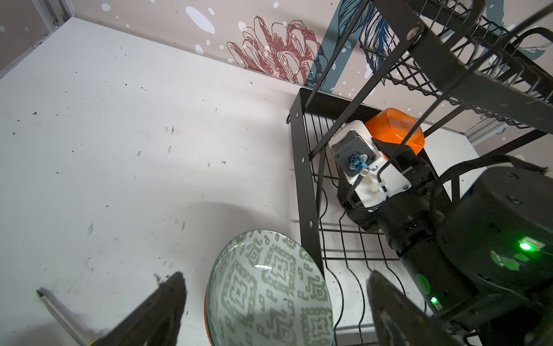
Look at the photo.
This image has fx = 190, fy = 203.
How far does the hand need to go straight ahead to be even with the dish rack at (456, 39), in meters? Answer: 0.086 m
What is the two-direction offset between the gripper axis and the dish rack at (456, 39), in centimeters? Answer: right by 12.0 cm, up by 10.2 cm
